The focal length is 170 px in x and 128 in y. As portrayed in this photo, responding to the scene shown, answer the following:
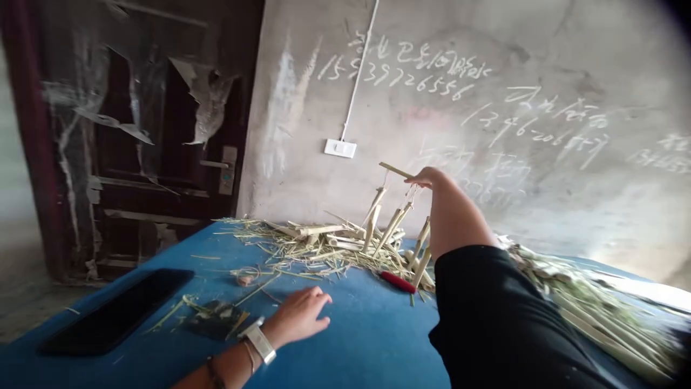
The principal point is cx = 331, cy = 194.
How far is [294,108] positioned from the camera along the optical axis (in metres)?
0.624

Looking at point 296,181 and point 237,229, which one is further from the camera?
point 296,181

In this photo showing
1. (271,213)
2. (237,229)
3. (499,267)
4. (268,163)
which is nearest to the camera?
(499,267)

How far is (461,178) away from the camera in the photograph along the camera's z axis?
782mm

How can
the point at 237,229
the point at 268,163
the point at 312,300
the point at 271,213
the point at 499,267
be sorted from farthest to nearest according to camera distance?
the point at 271,213
the point at 268,163
the point at 237,229
the point at 312,300
the point at 499,267

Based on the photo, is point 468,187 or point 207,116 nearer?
point 207,116

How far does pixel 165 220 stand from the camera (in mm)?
885

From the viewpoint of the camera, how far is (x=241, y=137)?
0.820 metres

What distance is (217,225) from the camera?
626 millimetres

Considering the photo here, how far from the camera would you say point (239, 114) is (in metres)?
0.781

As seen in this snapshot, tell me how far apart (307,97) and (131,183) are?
1062 mm

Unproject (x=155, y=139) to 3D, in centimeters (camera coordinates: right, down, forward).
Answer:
(-82.0, -34.1, 78.6)

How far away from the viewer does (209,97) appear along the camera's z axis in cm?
68.7

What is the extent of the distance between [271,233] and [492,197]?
1.036 metres

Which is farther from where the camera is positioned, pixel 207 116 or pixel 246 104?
pixel 246 104

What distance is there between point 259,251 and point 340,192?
0.429 metres

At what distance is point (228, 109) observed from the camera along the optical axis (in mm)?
759

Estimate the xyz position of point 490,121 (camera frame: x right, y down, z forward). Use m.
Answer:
(0.656, -0.396, 0.696)

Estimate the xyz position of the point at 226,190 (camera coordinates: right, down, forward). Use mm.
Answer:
(-558, -27, 896)

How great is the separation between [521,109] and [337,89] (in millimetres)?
752

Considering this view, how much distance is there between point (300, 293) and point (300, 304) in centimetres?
3.3

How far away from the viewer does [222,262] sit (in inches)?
17.02

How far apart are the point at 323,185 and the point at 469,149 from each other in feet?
2.177
